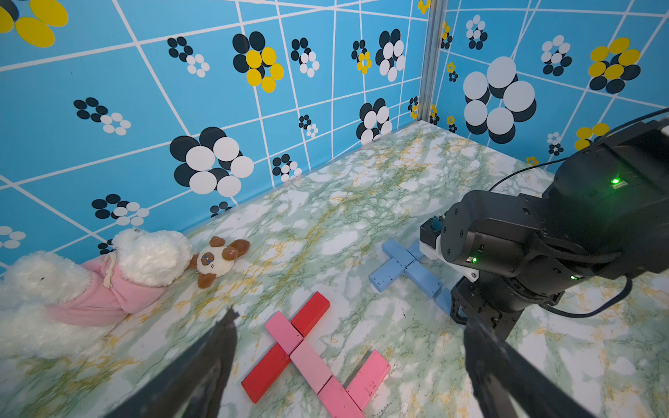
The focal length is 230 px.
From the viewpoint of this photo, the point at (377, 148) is 758 millimetres away.
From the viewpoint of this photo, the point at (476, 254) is 204 millimetres away.
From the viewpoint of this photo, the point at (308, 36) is 553 millimetres away.
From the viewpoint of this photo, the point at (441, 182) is 618 millimetres away.
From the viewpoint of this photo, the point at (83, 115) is 387 millimetres away.
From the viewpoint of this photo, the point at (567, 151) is 642 millimetres away.
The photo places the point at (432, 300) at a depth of 396 millimetres.
